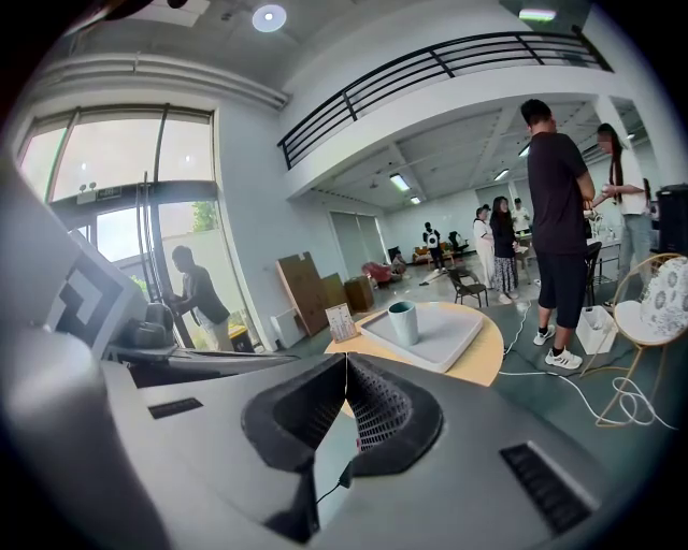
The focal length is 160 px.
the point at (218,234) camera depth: 209 centimeters
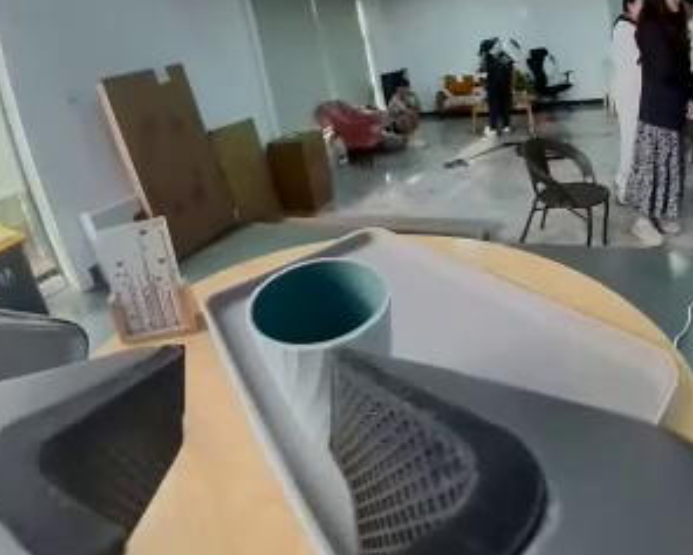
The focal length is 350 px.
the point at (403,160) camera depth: 401 centimeters
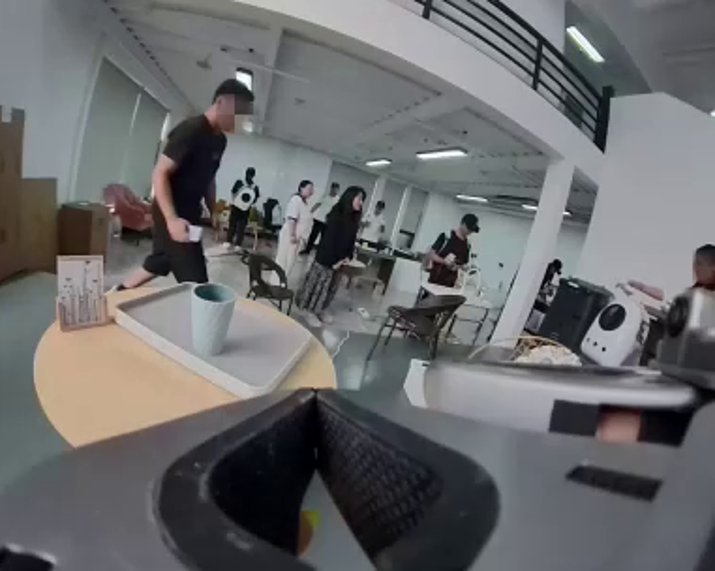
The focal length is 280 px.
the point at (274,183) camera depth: 503 centimeters
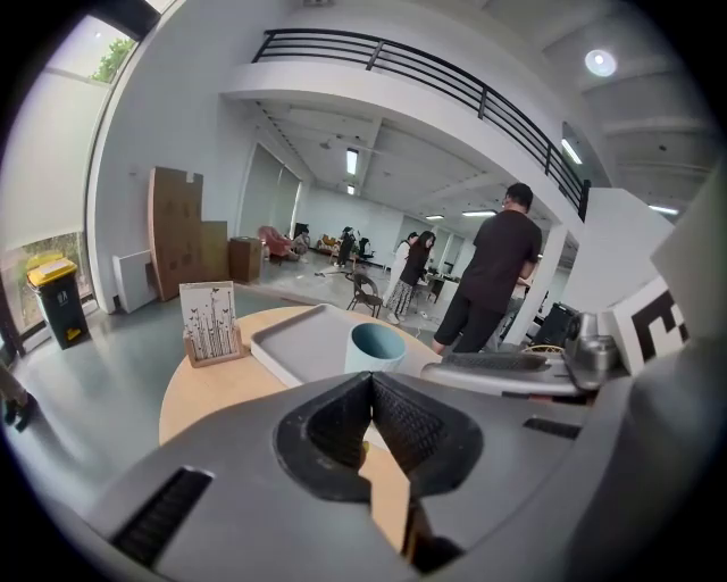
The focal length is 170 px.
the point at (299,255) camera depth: 436 centimeters
